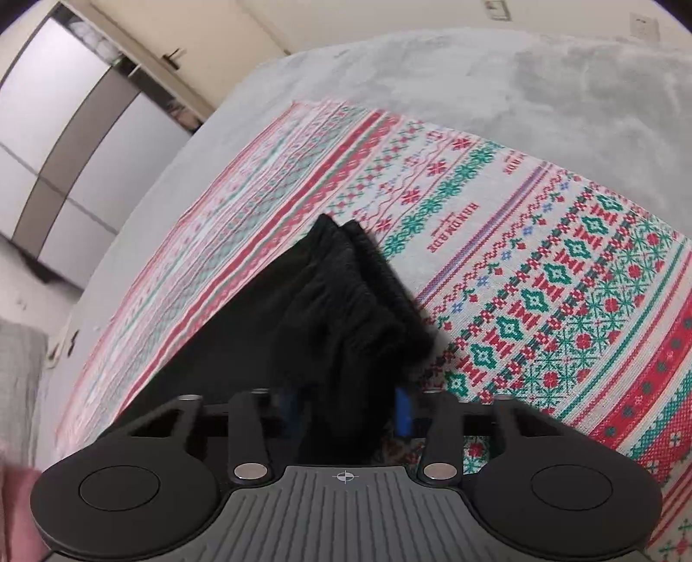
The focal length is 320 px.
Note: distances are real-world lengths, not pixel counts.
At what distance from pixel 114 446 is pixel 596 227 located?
190 millimetres

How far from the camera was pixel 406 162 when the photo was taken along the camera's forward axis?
206 millimetres

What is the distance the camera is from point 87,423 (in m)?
0.414

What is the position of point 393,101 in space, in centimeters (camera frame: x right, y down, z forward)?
(3.7, -17.9, 25.3)

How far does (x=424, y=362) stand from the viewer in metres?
0.146

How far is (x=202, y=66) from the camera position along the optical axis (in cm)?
155.7

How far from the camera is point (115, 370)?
0.396 metres

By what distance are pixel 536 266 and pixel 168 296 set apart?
38.7cm

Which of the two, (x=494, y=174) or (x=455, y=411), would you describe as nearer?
(x=455, y=411)

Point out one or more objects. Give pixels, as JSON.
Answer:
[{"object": "pants", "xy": [341, 311]}]

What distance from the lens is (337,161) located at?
25.9 centimetres

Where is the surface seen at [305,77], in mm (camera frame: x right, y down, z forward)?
(-85, -393, 475)

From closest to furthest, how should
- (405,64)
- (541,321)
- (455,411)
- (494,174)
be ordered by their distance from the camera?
(455,411)
(541,321)
(494,174)
(405,64)

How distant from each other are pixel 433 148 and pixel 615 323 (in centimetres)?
15.6

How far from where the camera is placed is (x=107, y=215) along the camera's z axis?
149.1cm

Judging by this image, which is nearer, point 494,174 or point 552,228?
point 552,228

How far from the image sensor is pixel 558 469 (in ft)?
0.165

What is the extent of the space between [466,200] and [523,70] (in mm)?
131
